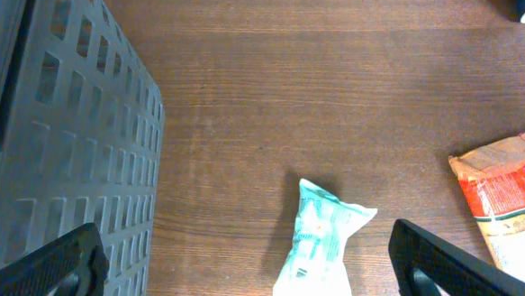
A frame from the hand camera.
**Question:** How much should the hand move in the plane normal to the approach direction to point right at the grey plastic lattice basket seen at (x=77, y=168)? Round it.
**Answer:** Left 0.10 meters, then down 0.02 meters

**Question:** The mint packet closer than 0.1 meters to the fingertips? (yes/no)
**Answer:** No

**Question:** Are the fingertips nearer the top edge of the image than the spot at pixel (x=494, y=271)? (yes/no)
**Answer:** Yes

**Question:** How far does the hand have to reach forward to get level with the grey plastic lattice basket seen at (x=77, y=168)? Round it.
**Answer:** 0.08 meters

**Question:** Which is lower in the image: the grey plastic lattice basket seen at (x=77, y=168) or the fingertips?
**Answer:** The fingertips

